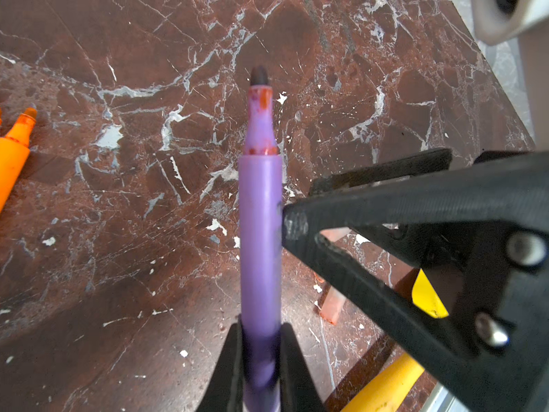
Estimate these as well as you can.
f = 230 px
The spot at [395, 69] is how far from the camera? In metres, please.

0.312

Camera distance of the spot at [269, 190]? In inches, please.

2.9

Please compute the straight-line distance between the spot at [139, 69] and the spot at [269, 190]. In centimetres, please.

18.9

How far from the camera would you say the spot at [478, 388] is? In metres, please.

0.065

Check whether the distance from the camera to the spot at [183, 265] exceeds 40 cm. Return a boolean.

False

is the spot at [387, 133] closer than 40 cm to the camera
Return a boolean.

True

